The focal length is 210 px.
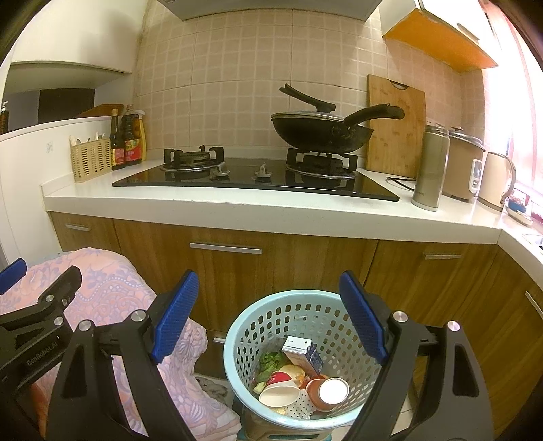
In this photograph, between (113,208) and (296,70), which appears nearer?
(113,208)

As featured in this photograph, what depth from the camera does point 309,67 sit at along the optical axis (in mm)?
707

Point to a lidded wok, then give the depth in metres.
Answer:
[323, 130], 0.465 metres

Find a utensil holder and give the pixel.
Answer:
[90, 159]

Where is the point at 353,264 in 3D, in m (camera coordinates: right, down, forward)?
(0.169, 0.090, 0.397)

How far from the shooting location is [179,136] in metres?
0.868

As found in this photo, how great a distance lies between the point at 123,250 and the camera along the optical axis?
43.8 centimetres

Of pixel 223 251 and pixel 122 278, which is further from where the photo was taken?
pixel 223 251

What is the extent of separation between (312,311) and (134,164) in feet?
3.066

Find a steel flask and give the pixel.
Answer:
[430, 166]

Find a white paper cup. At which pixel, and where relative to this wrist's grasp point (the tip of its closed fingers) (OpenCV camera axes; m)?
(279,394), offset (0.017, 0.308, 0.179)

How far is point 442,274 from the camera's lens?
39.4 cm

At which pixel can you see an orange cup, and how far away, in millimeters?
(327, 391), 255 millimeters

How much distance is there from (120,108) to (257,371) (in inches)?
46.94

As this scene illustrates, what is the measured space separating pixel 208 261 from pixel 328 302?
0.257 meters

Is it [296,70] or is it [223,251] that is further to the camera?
[296,70]

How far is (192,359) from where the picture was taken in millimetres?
285

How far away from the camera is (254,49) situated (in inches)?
26.93

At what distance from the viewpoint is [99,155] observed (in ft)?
1.920

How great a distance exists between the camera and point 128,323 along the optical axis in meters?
0.063

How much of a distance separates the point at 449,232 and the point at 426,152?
0.182 metres

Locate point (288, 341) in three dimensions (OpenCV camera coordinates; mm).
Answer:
(38, 252, 385)

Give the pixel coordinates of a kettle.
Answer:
(496, 181)
